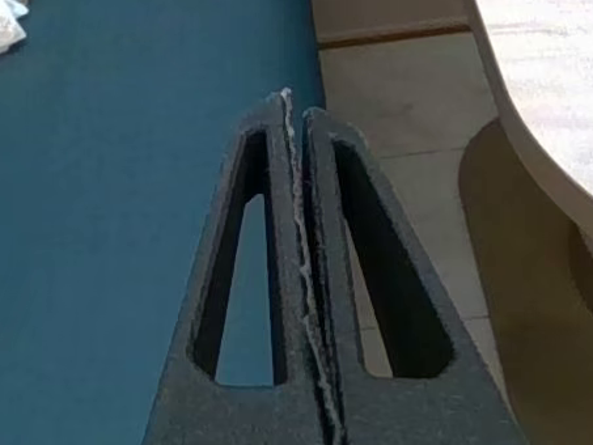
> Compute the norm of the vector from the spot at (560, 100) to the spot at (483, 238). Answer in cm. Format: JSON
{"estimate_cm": 83.2}
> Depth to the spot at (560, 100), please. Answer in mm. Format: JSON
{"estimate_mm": 377}
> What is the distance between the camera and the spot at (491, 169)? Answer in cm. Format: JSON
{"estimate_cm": 128.0}
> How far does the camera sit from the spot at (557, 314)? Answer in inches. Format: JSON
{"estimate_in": 43.5}
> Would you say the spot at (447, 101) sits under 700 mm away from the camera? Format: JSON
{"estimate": false}
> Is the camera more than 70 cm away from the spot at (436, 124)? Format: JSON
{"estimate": true}
